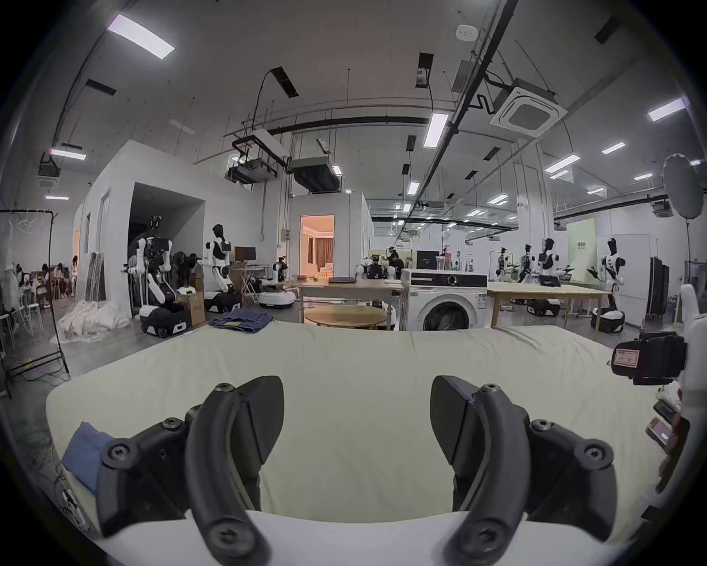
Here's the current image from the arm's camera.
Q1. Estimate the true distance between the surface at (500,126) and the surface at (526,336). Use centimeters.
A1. 358.5 cm or so.

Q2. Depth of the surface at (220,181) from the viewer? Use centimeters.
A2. I'd estimate 421.4 cm.

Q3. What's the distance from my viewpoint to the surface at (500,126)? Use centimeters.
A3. The depth is 223.2 cm.

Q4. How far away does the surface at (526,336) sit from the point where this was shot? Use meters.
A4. 0.761 m.

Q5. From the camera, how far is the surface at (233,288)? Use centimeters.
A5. It's 333.5 cm away.

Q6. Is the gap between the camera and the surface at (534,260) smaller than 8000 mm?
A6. Yes.

